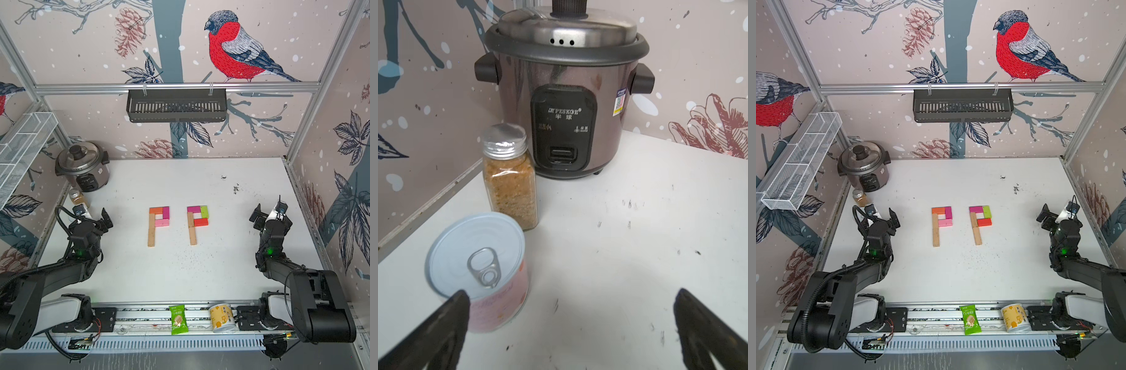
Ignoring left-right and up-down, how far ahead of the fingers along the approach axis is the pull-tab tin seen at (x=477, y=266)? It's 2.0 inches.
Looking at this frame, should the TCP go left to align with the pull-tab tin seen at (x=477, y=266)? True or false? true
